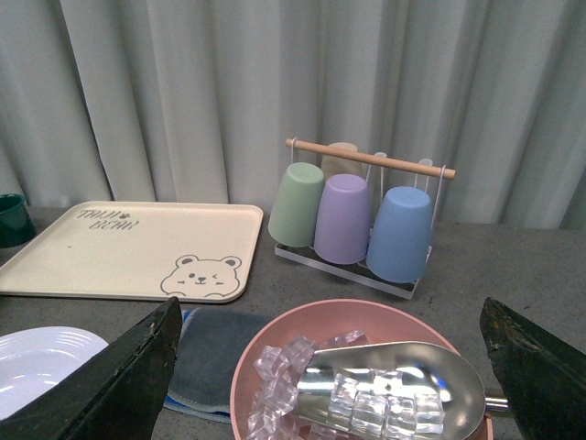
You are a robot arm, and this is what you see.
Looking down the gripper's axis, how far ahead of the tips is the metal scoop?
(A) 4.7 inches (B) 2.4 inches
(A)
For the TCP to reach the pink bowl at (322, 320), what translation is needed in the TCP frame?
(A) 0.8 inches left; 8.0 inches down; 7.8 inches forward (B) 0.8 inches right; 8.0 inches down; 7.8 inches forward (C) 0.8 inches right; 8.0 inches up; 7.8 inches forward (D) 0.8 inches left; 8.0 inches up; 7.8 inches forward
(B)
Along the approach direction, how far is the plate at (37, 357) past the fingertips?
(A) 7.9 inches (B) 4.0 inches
(A)
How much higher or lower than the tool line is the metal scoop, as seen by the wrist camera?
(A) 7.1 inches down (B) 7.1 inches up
(A)
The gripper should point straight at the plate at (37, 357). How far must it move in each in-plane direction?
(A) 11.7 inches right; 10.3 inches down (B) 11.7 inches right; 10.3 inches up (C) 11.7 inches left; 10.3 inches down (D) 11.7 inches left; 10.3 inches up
(C)
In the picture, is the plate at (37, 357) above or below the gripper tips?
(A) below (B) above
(A)
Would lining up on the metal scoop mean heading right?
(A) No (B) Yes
(B)
